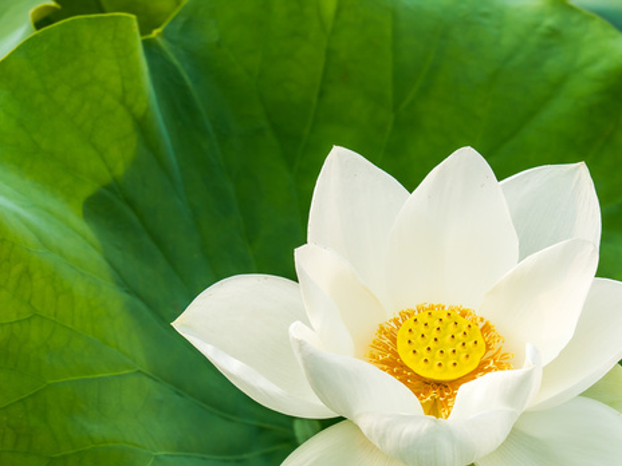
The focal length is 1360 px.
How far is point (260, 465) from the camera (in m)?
0.597
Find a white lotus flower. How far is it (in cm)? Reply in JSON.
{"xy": [440, 360], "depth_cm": 48.4}
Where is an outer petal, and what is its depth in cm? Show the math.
Location: (461, 425)
Edge pixels: (381, 449), (536, 390)
Size in pixels = √((536 - 381)² + (449 - 390)²) = 166 px
Actual size ≈ 5.3 cm
Depth = focal length × actual size / size in pixels = 1360 × 5.3 / 166 = 43.4 cm
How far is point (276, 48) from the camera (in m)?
0.650
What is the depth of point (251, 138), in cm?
64.4
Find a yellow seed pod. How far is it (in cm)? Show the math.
Location: (440, 344)
Edge pixels: (398, 339), (484, 350)
Size in pixels = √((484 - 398)² + (350 - 339)²) = 87 px
Actual size ≈ 3.1 cm
Depth = focal length × actual size / size in pixels = 1360 × 3.1 / 87 = 48.5 cm
